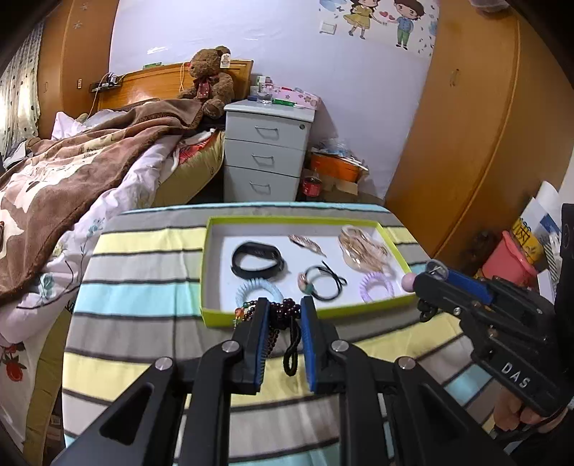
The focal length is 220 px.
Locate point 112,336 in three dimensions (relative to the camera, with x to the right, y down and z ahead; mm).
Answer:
(-190, 99, 174)

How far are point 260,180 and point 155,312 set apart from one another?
0.94m

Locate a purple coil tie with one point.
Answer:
(377,287)

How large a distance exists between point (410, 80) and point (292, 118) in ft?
3.01

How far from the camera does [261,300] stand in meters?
0.12

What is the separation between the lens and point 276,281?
0.27 meters

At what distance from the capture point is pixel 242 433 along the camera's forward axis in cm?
14.1

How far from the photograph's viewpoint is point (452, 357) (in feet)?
0.70

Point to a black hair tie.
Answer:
(325, 281)

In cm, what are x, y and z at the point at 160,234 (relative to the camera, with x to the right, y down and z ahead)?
(-18.8, -1.9, 30.1)

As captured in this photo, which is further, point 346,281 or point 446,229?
point 446,229

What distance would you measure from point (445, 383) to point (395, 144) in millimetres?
1444

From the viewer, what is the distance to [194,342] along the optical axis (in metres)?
0.20

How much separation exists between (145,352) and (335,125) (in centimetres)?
144.5

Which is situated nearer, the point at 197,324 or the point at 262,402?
the point at 262,402

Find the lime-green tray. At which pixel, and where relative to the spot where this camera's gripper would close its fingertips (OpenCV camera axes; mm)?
(359,310), offset (91, 42, 116)

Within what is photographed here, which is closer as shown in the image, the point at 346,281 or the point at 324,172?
the point at 346,281

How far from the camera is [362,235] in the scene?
0.32 meters

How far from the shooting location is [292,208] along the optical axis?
0.40 meters

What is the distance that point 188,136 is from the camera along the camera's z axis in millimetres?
857

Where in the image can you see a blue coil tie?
(257, 290)

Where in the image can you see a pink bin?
[509, 264]

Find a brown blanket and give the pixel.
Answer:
(72, 172)
